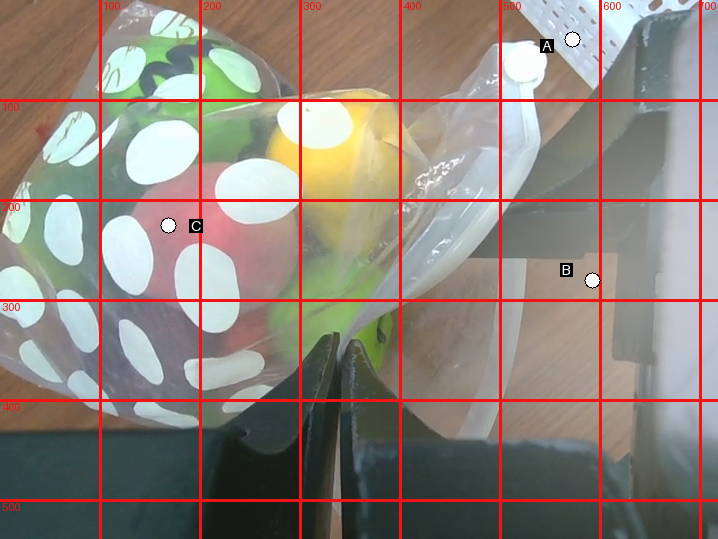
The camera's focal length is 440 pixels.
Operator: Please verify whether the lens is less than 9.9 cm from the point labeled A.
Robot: no
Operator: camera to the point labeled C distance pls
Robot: The point labeled C sits about 15.2 cm away.
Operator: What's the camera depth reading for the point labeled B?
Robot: Somewhere near 28.1 cm.
